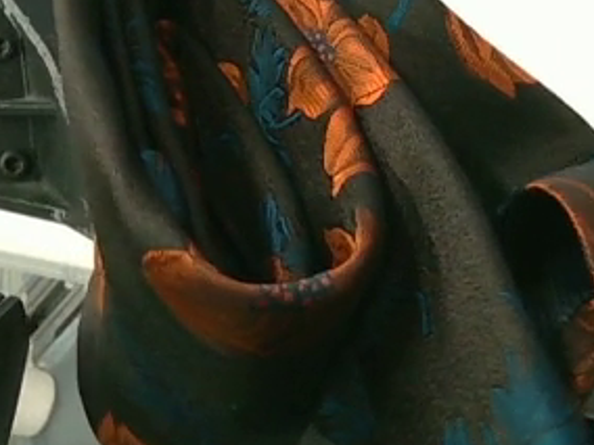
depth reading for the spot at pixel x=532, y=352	99 millimetres
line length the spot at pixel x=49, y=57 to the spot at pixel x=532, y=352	116 millimetres
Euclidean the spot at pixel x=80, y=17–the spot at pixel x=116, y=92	14 millimetres
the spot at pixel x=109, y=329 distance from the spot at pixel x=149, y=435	19 millimetres
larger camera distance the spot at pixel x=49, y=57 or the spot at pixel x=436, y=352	The spot at pixel x=49, y=57
